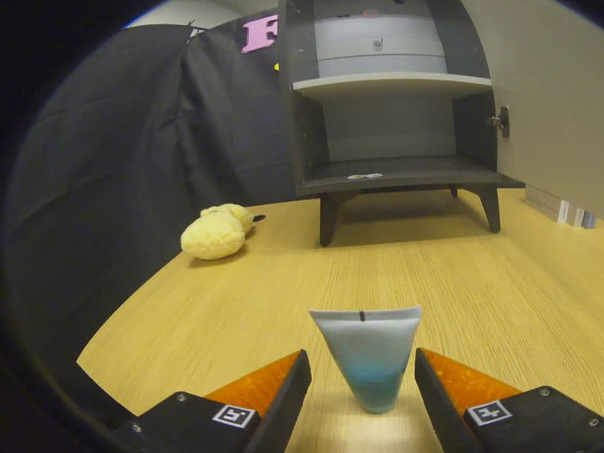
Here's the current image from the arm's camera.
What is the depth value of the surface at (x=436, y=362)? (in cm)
Somewhere near 10.0 centimetres.
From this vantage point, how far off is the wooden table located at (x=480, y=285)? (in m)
Somewhere near 0.231 metres.
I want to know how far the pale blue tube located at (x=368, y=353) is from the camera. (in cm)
The camera is 9.7 centimetres from the pale blue tube located at (x=368, y=353).
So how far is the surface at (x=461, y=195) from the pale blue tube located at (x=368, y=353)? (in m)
roughly 0.604 metres
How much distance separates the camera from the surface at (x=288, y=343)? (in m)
It's roughly 0.233 metres from the lens.
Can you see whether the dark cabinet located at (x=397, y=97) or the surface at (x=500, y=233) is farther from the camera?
The dark cabinet located at (x=397, y=97), I'd say.
